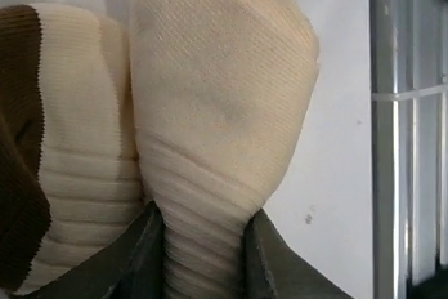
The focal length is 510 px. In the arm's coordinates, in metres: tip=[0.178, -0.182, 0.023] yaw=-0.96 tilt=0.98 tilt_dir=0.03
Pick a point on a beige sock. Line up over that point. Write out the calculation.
Beige sock: pixel (204, 88)
Where the gripper would land: (169, 203)
Offset right in the image ≈ -0.012 m (measured parallel to the ground, though from here the point appears right of the landing spot)
Offset up in the image ≈ 0.037 m
Image right, in the arm's axes = (cos(yaw), sin(yaw)) = (cos(-0.96), sin(-0.96)) = (0.574, -0.819)
Image up, in the arm's axes = (-sin(yaw), cos(yaw)) = (0.819, 0.574)
Move = offset right × image right + offset up × image up = -0.012 × (0.574, -0.819) + 0.037 × (0.819, 0.574) = (0.023, 0.031) m
New position = tip + move = (0.178, -0.182) + (0.023, 0.031) = (0.201, -0.151) m
Length of the move = √(0.023² + 0.031²) = 0.039 m
Lined up before the move (within 0.02 m)? 0.039 ≥ 0.02, so no
